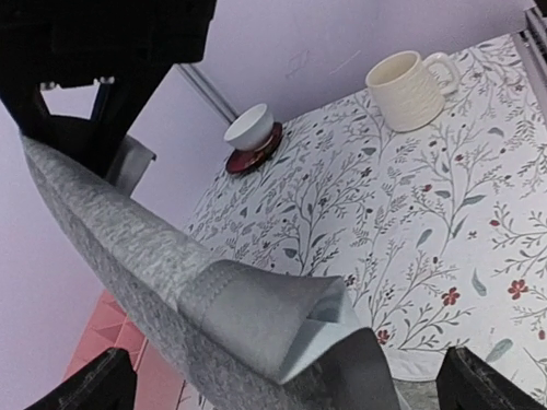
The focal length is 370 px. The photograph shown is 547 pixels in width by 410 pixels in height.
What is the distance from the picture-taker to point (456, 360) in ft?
0.278

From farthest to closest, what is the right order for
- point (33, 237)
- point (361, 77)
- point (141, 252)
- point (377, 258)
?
1. point (361, 77)
2. point (33, 237)
3. point (377, 258)
4. point (141, 252)

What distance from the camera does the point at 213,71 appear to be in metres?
0.891

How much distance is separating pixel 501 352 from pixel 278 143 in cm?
61.7

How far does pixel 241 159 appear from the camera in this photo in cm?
81.9

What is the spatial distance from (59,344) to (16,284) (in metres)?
0.129

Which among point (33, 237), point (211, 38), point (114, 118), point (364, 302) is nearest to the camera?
point (114, 118)

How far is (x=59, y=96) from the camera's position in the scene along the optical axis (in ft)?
2.132

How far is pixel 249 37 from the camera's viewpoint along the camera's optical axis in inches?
30.64

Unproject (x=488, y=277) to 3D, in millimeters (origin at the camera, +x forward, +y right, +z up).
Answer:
(291, 191, -67)

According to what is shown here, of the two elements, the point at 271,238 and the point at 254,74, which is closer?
the point at 271,238

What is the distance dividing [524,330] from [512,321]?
1.4 cm

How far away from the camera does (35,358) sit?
0.521 meters

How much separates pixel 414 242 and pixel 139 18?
36.1 cm

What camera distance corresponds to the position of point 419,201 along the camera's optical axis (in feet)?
1.352

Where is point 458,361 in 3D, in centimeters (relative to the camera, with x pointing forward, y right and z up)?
(8.4, 4.8, -4.2)

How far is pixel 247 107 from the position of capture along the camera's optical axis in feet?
3.093

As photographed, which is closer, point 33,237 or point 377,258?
point 377,258

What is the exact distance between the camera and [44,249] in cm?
58.0

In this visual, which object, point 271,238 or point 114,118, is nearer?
point 114,118

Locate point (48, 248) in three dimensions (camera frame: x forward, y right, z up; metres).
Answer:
(0.588, -0.404, -0.083)

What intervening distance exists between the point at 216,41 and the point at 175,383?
725 millimetres

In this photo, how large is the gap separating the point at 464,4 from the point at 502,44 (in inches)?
4.74
